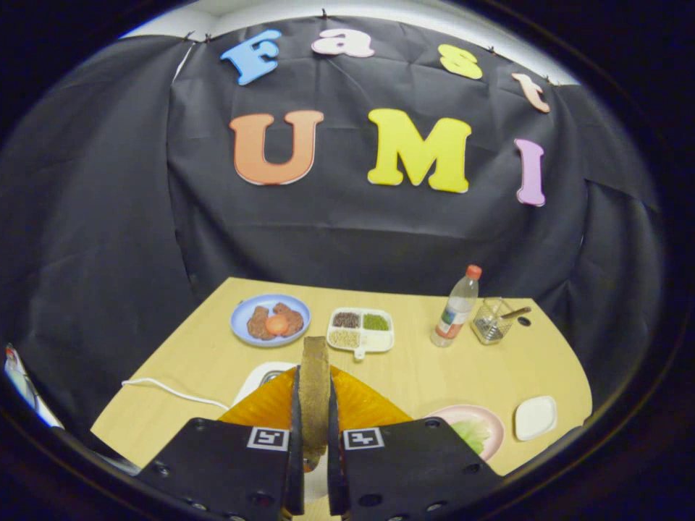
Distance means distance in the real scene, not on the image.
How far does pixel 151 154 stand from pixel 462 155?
107.0 cm

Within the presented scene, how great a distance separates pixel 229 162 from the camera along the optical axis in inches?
25.72

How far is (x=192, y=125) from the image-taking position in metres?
0.541

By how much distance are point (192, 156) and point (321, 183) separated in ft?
1.545

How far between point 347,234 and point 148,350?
882 millimetres

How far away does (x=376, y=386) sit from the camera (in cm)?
38.9

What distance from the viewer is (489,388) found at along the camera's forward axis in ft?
1.192

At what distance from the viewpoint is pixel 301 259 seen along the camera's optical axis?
30.99 inches

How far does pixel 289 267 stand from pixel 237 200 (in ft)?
1.060

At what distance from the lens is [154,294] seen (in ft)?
1.971

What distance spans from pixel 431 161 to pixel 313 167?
1.315 feet

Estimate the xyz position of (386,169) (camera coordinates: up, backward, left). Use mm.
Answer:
(339, -704, -135)

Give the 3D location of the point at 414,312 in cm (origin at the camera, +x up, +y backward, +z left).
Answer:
(-16.9, -64.0, -19.6)

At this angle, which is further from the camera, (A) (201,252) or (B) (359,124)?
(A) (201,252)

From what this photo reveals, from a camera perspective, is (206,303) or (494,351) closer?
(494,351)

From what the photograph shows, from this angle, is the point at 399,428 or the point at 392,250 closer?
the point at 399,428

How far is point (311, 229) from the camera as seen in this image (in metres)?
0.754

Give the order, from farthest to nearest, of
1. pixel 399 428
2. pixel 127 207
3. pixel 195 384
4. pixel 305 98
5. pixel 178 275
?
pixel 178 275, pixel 305 98, pixel 127 207, pixel 195 384, pixel 399 428

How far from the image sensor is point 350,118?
2.079 feet

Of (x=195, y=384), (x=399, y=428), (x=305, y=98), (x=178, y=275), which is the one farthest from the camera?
(x=178, y=275)

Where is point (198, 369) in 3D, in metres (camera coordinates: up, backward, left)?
(-0.257, -0.353, 0.296)

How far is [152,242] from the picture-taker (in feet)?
1.897

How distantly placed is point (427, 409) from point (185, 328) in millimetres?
590
